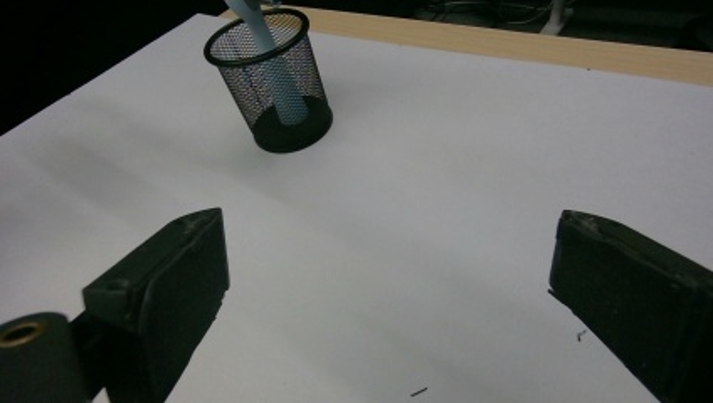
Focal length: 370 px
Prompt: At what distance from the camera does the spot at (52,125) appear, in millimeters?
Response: The depth is 466 mm.

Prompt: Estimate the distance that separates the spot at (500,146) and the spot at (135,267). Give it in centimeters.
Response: They're about 29.2 cm apart.

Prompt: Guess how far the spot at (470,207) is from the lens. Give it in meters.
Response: Somewhere near 0.271 m.

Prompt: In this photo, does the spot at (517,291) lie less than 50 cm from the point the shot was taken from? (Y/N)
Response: Y.

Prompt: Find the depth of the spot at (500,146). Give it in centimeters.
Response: Around 30.2 cm.

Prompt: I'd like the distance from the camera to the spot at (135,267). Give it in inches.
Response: About 2.5 in.

